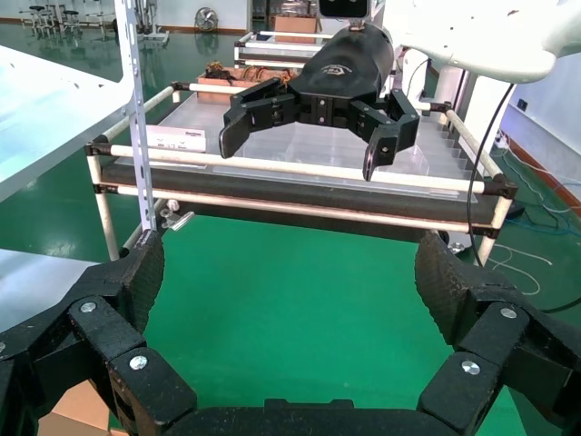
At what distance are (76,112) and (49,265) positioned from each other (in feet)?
1.562

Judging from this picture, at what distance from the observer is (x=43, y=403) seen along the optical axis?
98 mm

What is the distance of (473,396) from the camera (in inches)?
3.19

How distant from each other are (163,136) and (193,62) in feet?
11.648

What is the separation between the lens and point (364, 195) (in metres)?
0.991

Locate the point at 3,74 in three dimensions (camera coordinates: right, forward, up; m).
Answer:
(-0.439, 0.579, 0.219)

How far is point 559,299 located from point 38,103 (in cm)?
219.9

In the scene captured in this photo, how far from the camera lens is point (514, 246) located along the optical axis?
2234mm

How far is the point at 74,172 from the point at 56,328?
2.856 m

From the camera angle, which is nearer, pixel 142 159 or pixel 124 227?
pixel 142 159

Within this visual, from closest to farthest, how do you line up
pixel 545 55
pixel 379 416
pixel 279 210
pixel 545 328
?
1. pixel 379 416
2. pixel 545 328
3. pixel 545 55
4. pixel 279 210

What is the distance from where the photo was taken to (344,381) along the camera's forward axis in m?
0.533

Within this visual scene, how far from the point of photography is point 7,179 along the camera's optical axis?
15.20 inches

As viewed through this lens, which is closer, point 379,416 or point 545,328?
point 379,416

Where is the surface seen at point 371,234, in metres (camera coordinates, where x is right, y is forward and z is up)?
(0.203, 1.008, -0.043)

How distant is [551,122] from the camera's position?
287.7 centimetres

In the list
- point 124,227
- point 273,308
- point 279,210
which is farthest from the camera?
point 124,227

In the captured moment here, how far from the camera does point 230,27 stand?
16.185ft

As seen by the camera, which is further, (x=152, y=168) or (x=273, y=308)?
(x=152, y=168)

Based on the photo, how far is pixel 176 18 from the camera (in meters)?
4.908

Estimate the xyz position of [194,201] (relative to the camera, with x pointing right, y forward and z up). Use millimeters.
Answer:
(-249, 1014, 43)

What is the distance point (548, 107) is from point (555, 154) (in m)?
0.377

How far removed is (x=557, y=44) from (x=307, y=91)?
0.357m
